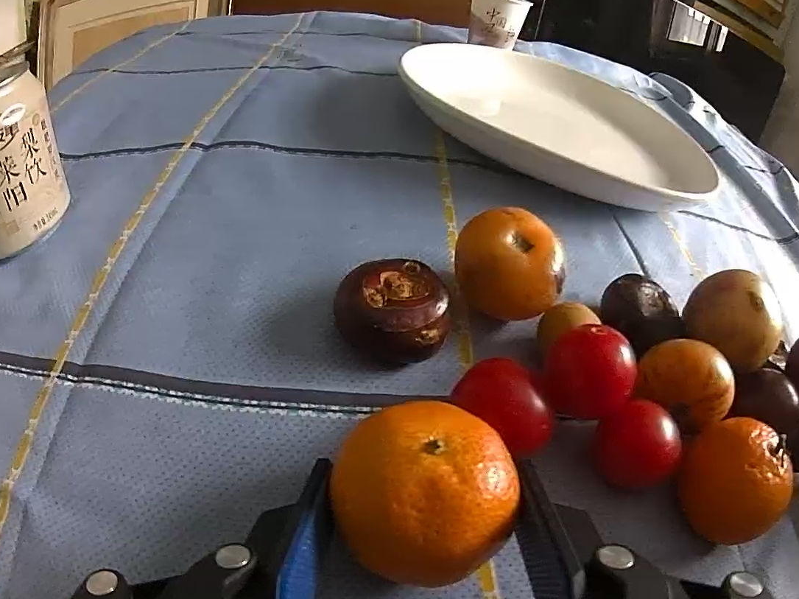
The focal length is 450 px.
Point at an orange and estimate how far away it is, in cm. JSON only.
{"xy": [423, 480], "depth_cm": 9.3}
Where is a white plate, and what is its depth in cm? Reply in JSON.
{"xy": [554, 121], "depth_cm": 32.4}
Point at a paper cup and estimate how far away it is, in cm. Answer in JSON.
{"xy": [496, 15], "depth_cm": 39.4}
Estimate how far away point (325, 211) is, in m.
0.20
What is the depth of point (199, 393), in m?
0.14
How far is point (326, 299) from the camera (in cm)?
17.1
